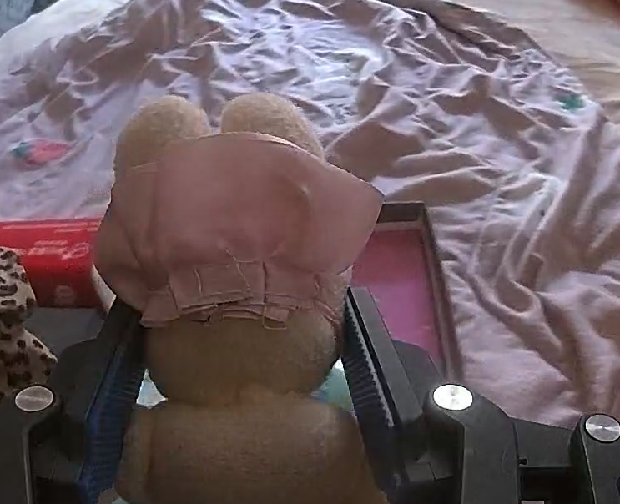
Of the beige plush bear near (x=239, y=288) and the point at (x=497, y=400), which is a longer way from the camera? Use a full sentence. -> Comparing how far the beige plush bear near (x=239, y=288) and the point at (x=497, y=400) are from the camera, the farther is the point at (x=497, y=400).
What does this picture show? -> A beige plush toy with a pink cloth piece on its head sits between the black jaws of a gripper, with a red box, a spotted item and a rumpled pinkish sheet around it.
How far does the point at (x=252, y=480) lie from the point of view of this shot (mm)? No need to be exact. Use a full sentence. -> The range from the camera to the point at (x=252, y=480) is 87 mm.
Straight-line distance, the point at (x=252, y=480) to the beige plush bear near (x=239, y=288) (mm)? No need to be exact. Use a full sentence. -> The vector from the point at (x=252, y=480) to the beige plush bear near (x=239, y=288) has a length of 36 mm.
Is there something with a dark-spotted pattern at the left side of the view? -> Yes, there is a spotted item at the left edge.
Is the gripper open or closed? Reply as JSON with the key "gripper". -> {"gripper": "open"}
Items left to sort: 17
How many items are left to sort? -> 17 items
